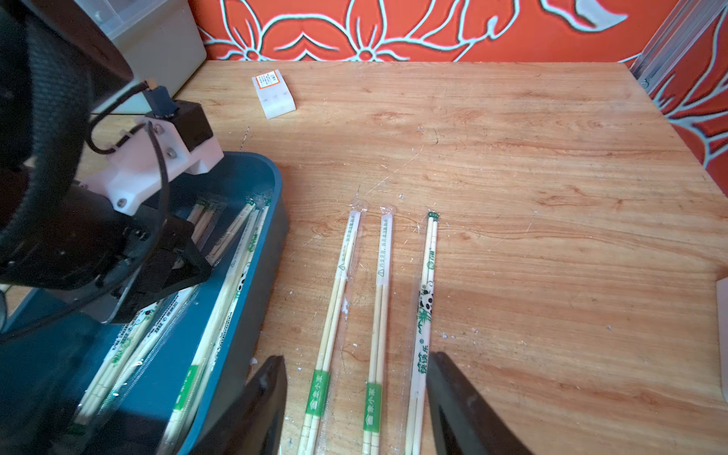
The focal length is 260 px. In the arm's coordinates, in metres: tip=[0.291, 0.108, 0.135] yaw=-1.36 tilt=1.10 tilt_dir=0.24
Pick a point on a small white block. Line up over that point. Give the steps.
Small white block: at (271, 89)
Going straight down, the gripper lands at: (369, 396)
Error right in the image ≈ -0.146 m
Error up in the image ≈ 0.385 m
Image right, in the arm's axes = (cos(yaw), sin(yaw)) = (cos(-1.36), sin(-1.36)) = (0.209, -0.978)
Image up, in the arm's axes = (-sin(yaw), cos(yaw)) = (0.978, 0.209)
Move = error right × image right + error up × image up = -0.146 × (0.209, -0.978) + 0.385 × (0.978, 0.209) = (0.346, 0.223) m
Target = tip + move = (0.291, 0.108) + (0.346, 0.223) = (0.637, 0.331) m
Length of the move = √(0.346² + 0.223²) = 0.412 m
Lined up to begin with (within 0.02 m)? 0.412 ≥ 0.02, so no
